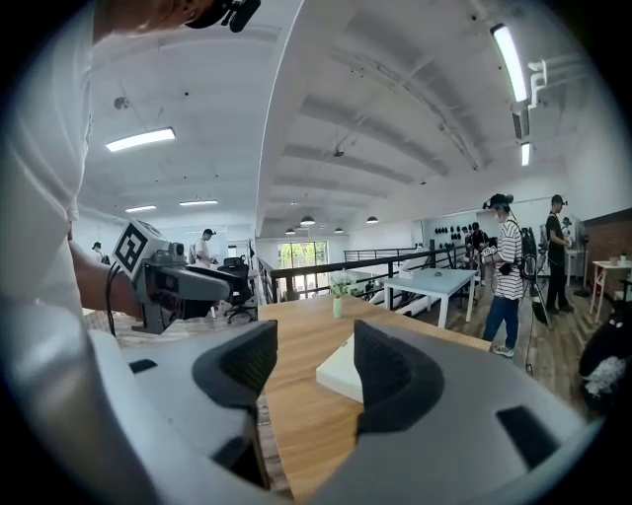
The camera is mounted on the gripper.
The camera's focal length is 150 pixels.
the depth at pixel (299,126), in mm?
approx. 2562 mm
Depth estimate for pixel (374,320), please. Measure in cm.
approx. 78.0 cm
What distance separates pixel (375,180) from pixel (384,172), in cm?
approx. 66.5 cm
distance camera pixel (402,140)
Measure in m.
approx. 2.850 m
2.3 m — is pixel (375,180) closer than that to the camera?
no
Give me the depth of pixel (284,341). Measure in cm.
approx. 63.2 cm
